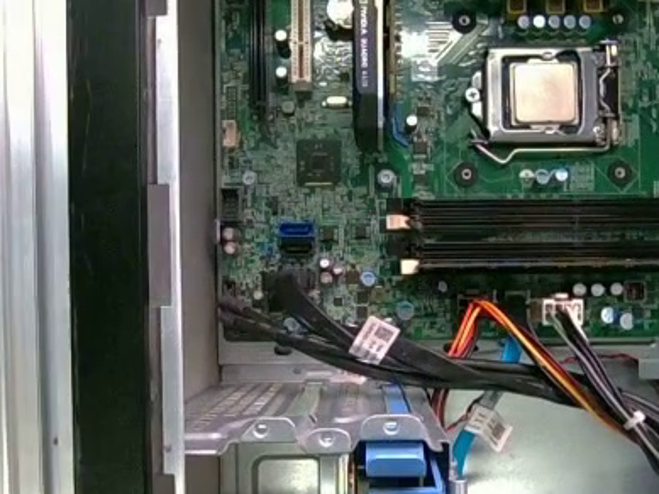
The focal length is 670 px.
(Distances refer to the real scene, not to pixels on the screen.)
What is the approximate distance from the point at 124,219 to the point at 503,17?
0.233m

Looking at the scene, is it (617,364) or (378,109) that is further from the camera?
(617,364)

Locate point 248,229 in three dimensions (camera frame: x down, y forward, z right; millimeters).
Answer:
(-8, 328, -39)

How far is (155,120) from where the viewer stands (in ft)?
0.589

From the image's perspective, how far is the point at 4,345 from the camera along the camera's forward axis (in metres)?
0.351

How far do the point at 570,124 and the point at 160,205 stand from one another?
219 mm

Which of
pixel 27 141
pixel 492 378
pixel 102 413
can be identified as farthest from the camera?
pixel 27 141

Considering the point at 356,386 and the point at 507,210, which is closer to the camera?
the point at 356,386

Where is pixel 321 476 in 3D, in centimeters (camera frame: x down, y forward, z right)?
(6.5, 18.4, -0.2)

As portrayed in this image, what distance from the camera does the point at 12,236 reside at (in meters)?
0.354

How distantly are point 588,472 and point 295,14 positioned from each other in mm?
269

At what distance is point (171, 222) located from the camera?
178 millimetres

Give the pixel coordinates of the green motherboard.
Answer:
(500, 142)

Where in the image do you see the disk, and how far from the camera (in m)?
(397, 455), 0.177 m

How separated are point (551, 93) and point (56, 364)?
283 mm

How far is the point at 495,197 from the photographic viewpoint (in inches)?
12.74

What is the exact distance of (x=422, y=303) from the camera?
32.0 cm

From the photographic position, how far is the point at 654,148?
32.2cm

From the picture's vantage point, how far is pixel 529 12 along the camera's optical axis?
0.330 m
